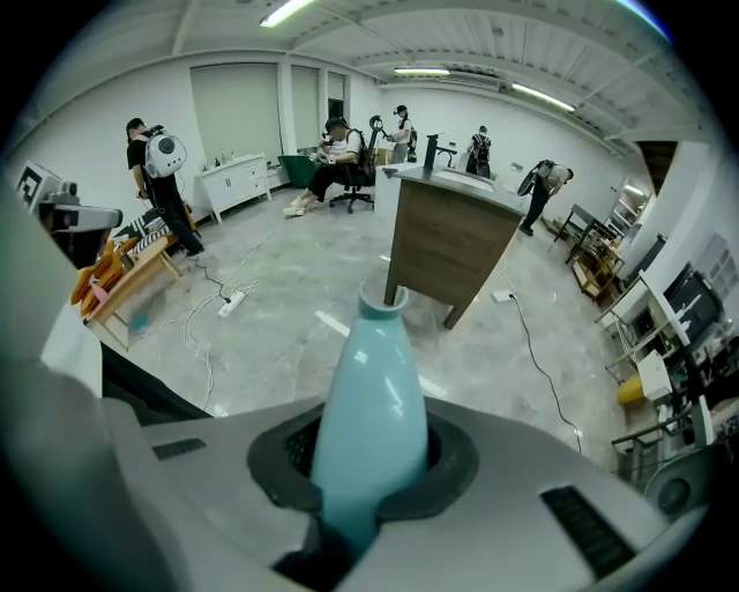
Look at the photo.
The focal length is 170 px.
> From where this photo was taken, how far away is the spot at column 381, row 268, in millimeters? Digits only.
1349
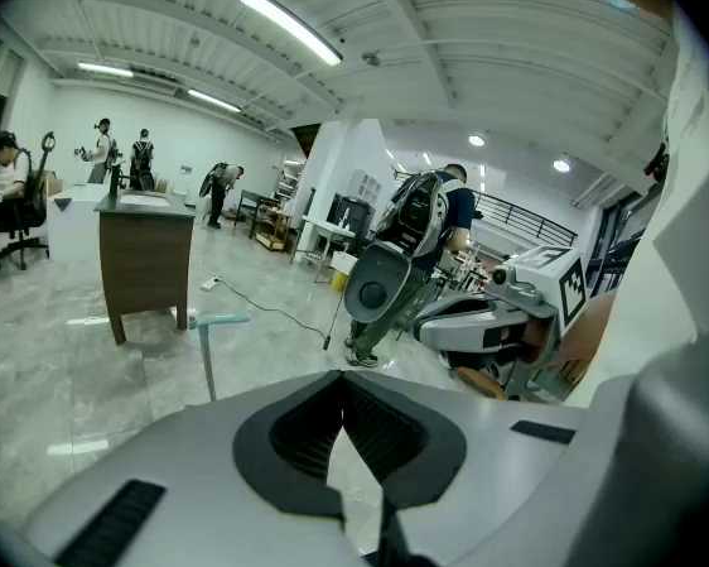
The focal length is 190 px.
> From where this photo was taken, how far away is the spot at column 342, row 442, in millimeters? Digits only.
815
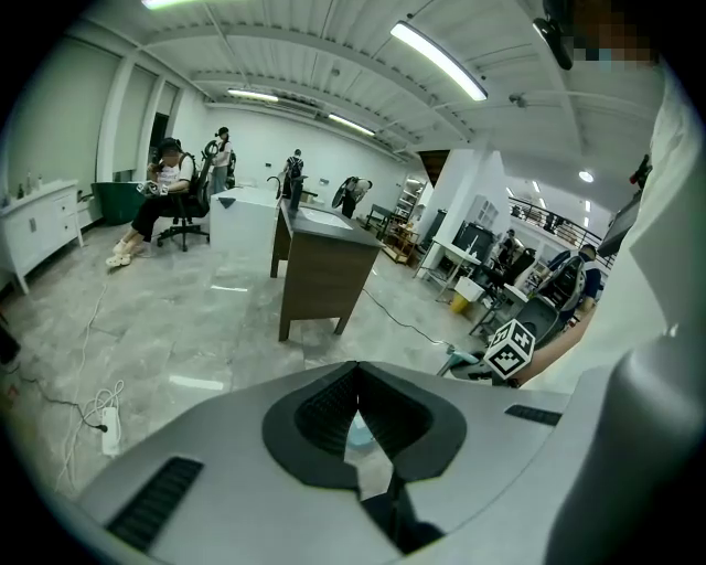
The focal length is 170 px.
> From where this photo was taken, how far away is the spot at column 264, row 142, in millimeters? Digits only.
3424
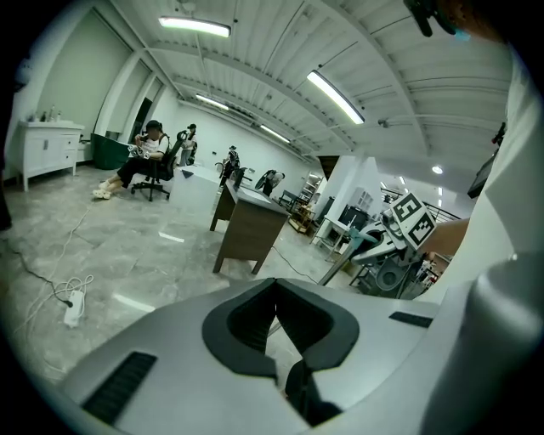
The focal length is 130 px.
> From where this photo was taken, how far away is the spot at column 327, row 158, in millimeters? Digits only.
4407
